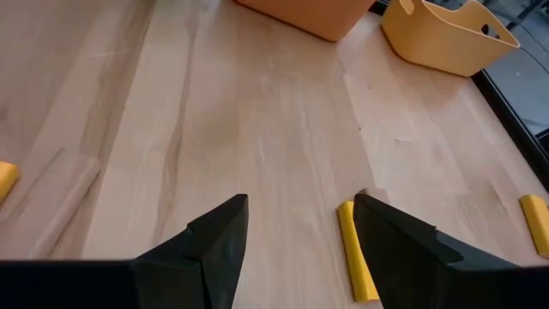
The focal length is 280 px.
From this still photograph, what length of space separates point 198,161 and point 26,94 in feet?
0.431

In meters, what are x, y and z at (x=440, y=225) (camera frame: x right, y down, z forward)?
(0.165, 0.069, 0.277)

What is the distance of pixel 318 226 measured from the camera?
228mm

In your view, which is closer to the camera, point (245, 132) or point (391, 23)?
point (245, 132)

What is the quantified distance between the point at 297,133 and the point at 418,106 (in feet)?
0.703

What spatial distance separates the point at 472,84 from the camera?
49.4 centimetres

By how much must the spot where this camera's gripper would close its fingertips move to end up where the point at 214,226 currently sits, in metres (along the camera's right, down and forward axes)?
(-0.027, 0.000, -0.034)

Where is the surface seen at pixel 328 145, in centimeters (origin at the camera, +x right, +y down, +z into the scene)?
(5.4, -1.1, 28.2)

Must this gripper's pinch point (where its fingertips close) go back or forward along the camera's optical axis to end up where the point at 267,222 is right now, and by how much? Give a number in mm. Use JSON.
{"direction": "forward", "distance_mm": 104}

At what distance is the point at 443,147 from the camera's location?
354 millimetres

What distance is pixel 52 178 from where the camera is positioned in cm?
16.4

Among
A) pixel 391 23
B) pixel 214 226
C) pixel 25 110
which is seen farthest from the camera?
pixel 391 23

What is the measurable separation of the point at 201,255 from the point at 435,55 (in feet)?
1.618

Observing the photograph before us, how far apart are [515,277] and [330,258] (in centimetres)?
18.5

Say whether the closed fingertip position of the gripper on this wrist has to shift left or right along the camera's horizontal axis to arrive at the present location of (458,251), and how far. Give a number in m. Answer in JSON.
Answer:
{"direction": "right", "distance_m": 0.031}

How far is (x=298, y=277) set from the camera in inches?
7.83

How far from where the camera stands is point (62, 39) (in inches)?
9.32

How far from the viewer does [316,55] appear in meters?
0.365

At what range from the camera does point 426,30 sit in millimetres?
397

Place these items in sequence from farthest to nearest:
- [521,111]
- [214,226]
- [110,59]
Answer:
[521,111], [110,59], [214,226]

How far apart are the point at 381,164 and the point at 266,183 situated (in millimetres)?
136

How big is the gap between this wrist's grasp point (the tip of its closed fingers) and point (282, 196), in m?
0.123

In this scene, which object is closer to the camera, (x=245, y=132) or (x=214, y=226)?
(x=214, y=226)

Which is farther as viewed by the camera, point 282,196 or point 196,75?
point 196,75

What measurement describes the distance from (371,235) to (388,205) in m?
0.012

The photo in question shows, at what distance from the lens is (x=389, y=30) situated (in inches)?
17.90

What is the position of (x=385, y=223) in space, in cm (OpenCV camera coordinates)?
(3.2, 1.9, 8.0)
